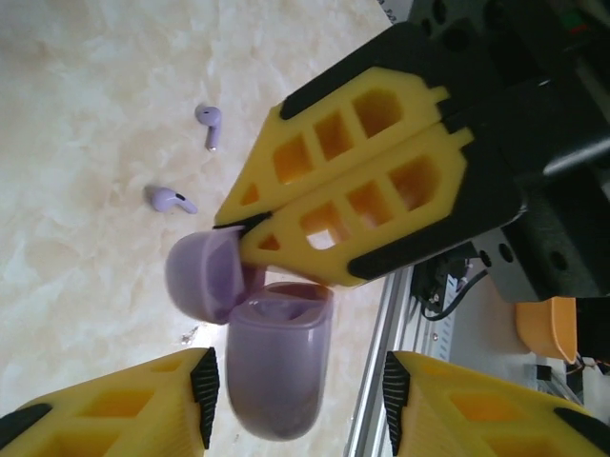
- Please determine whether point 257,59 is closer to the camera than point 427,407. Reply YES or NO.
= NO
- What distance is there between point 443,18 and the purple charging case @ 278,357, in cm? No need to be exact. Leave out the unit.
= 10
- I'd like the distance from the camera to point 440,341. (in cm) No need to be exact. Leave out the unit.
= 49
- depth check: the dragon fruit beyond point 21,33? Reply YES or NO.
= dragon fruit not visible
